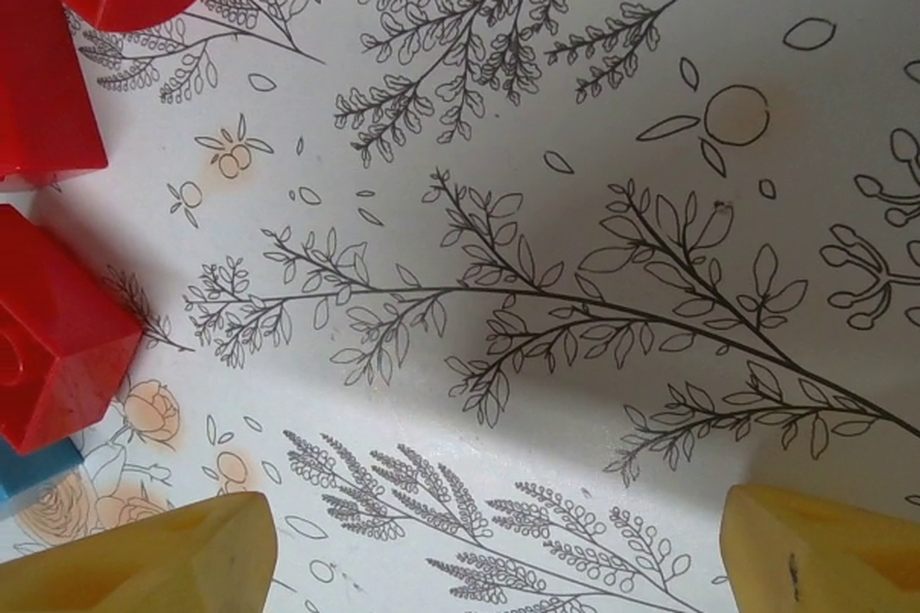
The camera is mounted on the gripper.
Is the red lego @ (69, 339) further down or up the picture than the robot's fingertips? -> up
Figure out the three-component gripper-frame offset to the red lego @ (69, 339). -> 8.8 cm left, 1.1 cm up, 3.7 cm forward
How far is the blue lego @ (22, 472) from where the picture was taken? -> 14.8 cm
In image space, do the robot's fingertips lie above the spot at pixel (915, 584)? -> yes
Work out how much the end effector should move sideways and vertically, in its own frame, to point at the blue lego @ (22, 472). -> 11.9 cm left, 3.3 cm down
